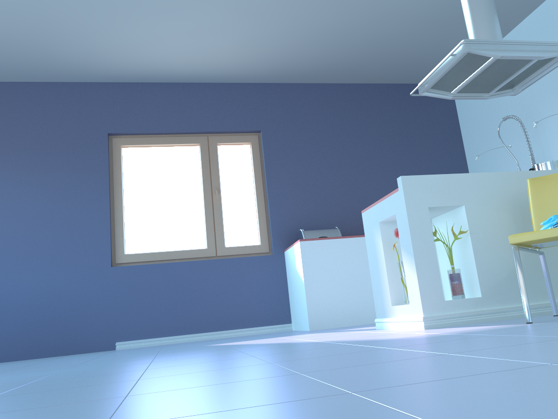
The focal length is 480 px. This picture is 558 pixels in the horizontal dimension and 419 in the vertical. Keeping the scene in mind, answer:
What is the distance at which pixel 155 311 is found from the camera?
4264 millimetres

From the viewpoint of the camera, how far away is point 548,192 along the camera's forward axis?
2402 millimetres

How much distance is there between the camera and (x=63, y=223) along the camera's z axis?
4280 mm

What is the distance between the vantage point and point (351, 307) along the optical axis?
4011 millimetres

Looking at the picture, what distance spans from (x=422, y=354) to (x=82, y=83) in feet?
14.2

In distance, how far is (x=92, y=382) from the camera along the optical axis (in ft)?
4.72

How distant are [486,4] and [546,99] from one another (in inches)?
51.7

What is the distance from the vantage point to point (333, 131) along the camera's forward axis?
504cm

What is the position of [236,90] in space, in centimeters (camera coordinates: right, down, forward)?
(-44, -121, 492)

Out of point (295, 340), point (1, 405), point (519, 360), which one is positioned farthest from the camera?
point (295, 340)

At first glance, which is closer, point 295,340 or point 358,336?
point 358,336

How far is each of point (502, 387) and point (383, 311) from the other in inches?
87.8

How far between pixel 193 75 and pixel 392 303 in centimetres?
305

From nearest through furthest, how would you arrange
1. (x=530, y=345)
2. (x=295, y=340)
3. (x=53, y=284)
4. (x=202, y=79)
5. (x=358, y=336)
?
1. (x=530, y=345)
2. (x=358, y=336)
3. (x=295, y=340)
4. (x=53, y=284)
5. (x=202, y=79)

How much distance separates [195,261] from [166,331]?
0.66m

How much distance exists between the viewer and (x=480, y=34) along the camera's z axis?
3246 millimetres

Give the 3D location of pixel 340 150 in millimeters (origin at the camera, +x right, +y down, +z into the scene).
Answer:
(634, -611, 4997)

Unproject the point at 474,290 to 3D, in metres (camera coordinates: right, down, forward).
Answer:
(1.04, 0.43, 2.57)

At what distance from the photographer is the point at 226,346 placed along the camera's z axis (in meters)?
2.81

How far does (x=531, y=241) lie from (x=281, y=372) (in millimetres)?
1418

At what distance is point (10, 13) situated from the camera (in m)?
3.55

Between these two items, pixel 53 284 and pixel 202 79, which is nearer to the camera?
pixel 53 284
